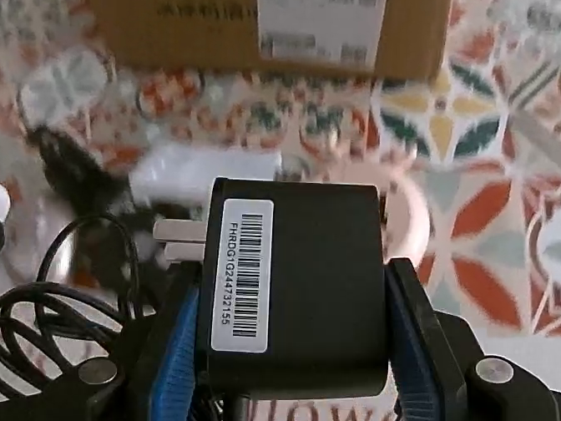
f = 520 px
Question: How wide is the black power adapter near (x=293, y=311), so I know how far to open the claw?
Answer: 4.0 cm.

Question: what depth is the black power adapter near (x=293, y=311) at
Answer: 10.6 cm.

